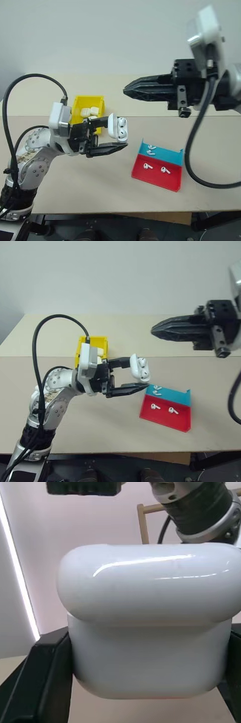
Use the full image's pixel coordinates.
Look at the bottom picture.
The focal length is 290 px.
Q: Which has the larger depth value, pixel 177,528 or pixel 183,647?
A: pixel 177,528
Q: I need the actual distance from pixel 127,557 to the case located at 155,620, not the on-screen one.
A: 18 mm
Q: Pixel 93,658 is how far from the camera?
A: 88 mm
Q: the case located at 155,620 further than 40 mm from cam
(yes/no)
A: yes
